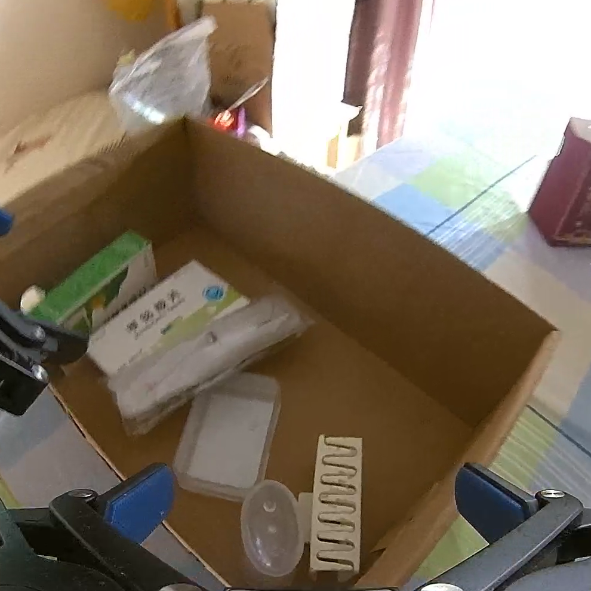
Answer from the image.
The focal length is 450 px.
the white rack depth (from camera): 24.7 centimetres.
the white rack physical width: 2.9 centimetres.
